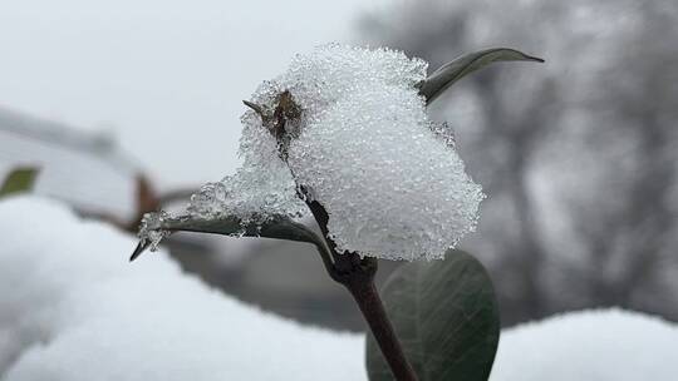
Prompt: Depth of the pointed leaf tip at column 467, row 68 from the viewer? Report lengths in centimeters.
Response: 20.1 cm

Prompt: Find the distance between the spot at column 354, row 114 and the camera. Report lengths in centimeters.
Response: 19.2 cm

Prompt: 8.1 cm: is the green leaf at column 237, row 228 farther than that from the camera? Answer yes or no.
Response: yes

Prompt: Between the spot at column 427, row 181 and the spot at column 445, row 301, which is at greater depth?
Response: the spot at column 445, row 301

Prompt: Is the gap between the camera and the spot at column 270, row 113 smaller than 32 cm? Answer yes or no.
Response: yes

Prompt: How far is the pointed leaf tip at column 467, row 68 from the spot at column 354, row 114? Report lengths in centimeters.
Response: 2.4 cm

